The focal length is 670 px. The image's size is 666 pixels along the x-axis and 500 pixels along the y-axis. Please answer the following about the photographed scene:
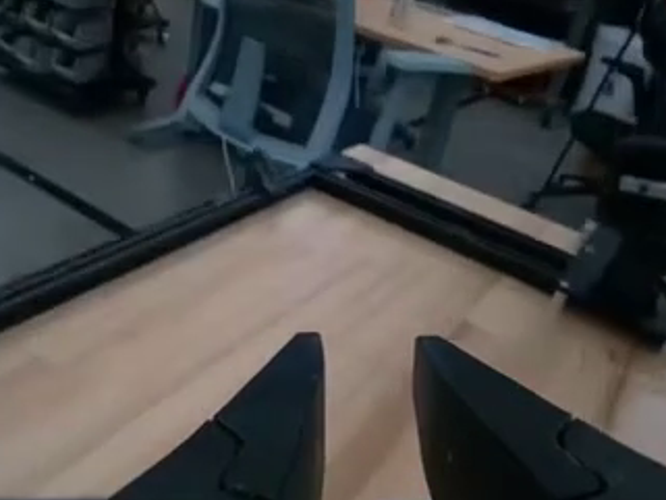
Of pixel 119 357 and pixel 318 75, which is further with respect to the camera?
pixel 318 75

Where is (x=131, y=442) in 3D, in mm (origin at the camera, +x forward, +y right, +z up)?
(424, -129, -124)

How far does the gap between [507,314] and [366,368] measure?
189 millimetres

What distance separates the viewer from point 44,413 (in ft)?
1.411

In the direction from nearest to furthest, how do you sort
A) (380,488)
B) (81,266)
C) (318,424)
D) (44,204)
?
(318,424)
(380,488)
(81,266)
(44,204)

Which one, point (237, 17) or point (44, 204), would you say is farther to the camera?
point (44, 204)

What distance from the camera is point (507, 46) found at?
7.531 feet

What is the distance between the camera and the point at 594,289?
68.5 centimetres

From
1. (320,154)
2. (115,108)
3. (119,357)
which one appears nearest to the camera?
(119,357)

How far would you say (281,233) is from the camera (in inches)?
27.88

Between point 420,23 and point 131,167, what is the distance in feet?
4.044

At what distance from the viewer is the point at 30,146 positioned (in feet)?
8.593

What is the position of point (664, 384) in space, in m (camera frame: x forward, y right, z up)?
(0.612, 0.298, -0.122)

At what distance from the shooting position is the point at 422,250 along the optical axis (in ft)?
2.423

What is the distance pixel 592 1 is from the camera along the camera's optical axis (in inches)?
174.16

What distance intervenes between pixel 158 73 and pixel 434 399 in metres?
3.618

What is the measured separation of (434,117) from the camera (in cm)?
222.1

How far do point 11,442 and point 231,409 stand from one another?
1.282 ft

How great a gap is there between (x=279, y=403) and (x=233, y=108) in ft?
5.948

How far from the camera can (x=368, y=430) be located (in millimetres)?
480

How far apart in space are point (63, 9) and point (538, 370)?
2.786 meters

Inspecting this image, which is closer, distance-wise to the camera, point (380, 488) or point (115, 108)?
point (380, 488)

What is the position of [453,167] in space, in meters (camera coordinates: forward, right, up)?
(3.276, 0.576, 0.399)
